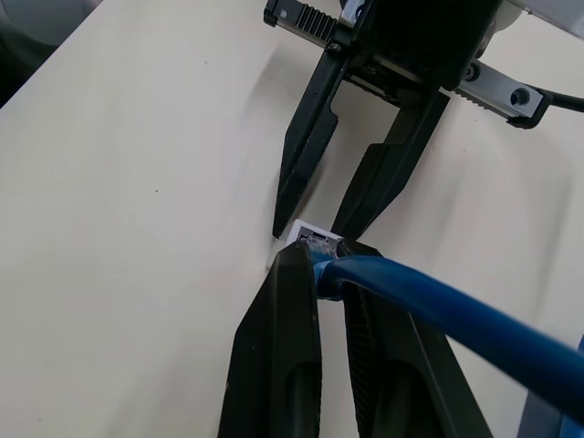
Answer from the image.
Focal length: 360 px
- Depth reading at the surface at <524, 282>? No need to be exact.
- roughly 0.18m
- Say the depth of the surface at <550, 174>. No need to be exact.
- roughly 0.19m
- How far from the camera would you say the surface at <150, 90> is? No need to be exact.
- roughly 0.16m
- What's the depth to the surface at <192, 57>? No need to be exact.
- roughly 0.17m
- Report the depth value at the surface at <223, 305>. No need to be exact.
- roughly 0.15m
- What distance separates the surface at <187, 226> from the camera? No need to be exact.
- roughly 0.15m
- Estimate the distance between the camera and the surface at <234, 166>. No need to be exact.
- roughly 0.16m
